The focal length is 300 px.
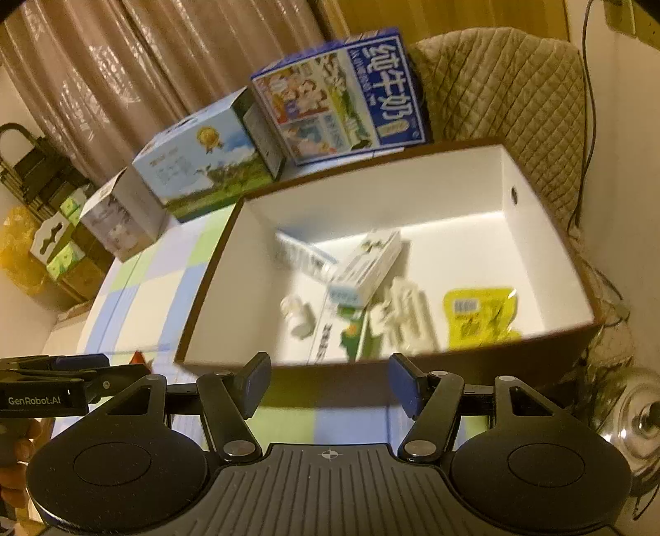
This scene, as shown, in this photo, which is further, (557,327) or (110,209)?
(110,209)

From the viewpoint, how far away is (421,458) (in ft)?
0.179

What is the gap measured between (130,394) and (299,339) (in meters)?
0.292

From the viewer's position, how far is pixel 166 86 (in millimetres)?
1107

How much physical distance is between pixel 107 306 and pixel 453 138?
0.855m

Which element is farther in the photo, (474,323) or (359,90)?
(359,90)

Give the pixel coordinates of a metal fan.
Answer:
(643,420)

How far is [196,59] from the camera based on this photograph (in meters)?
1.075

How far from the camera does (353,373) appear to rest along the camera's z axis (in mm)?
205

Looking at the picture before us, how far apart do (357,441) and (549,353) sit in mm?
188

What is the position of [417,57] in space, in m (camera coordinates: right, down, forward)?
(0.156, -0.405, 0.419)

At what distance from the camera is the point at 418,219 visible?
395 millimetres

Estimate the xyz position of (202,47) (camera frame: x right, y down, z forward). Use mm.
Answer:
(-578, -1091, 1011)

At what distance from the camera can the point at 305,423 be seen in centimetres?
29.6

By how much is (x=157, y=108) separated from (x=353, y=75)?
1.351 meters

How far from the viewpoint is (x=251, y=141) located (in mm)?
511

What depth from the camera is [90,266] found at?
1078 millimetres

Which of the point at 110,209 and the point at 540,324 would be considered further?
the point at 110,209
